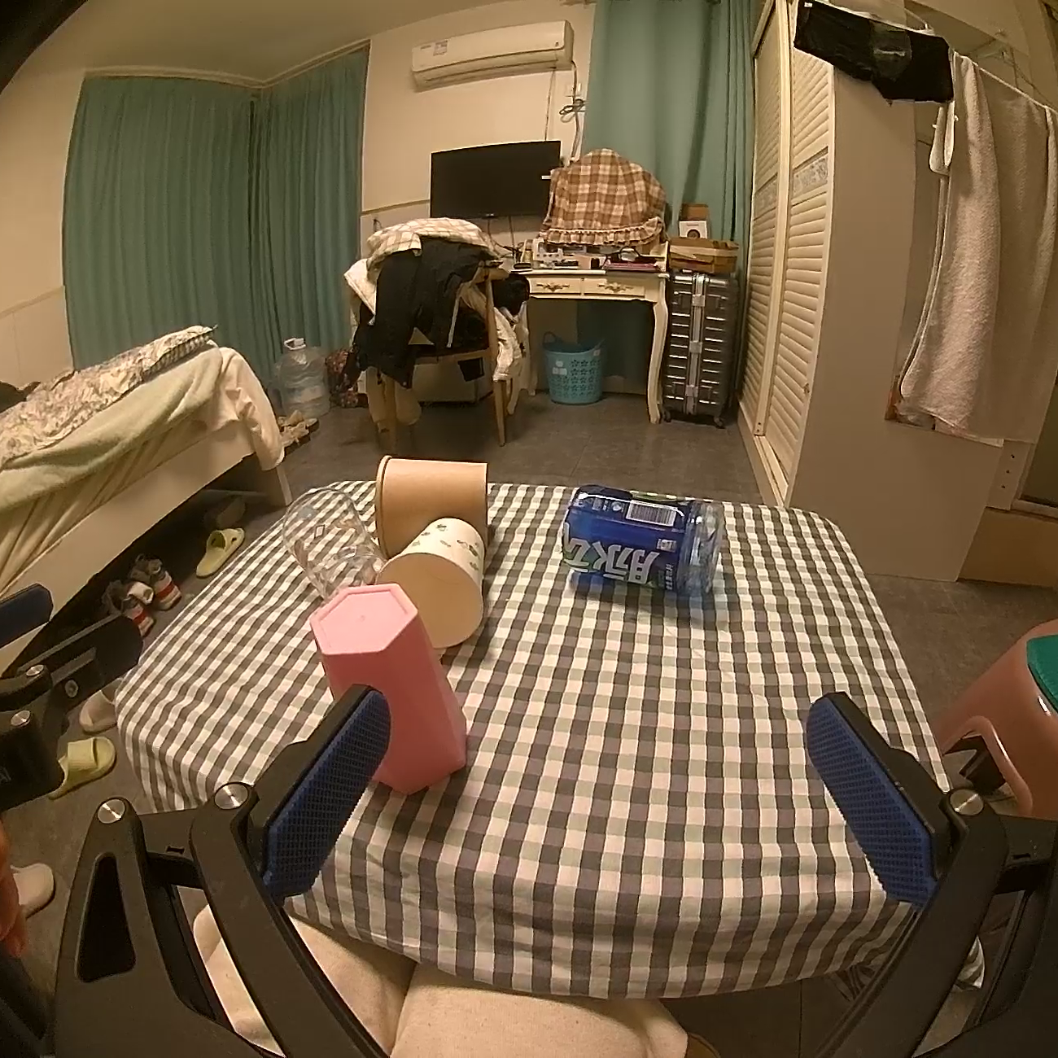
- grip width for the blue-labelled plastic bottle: 6.4 centimetres
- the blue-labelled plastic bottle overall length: 11.1 centimetres
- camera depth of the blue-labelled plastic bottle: 34.2 centimetres
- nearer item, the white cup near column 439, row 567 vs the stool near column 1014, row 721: the white cup
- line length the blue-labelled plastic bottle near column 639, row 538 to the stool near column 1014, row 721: 42.4 centimetres
